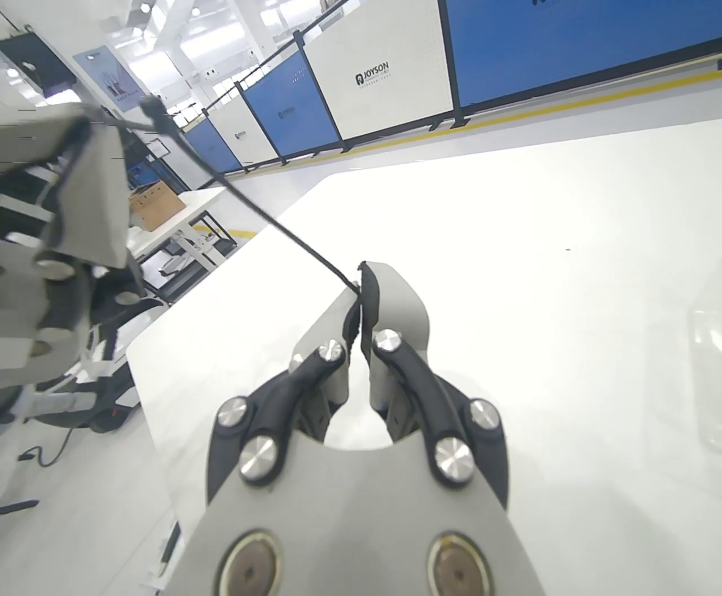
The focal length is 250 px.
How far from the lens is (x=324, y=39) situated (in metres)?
2.141

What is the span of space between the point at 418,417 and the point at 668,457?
166 mm

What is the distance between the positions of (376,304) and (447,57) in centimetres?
247.1

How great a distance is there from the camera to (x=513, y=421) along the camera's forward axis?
16.8 cm

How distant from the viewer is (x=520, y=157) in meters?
0.368

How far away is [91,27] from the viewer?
290.5 cm

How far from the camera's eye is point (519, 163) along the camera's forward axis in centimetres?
35.9

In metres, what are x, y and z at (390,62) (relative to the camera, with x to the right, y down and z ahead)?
(0.087, -1.769, 2.051)

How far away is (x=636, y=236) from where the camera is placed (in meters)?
0.219

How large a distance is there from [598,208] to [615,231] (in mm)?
36

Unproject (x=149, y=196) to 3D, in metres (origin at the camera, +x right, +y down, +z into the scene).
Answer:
(-1.287, -0.460, 1.405)

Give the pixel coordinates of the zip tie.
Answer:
[264, 218]

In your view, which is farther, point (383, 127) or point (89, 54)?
point (89, 54)

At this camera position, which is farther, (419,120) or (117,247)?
(419,120)

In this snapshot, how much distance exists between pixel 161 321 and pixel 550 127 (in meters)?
2.156

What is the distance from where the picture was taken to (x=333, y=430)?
0.688ft

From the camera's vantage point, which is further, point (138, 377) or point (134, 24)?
point (134, 24)

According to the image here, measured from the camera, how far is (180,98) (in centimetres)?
400.5
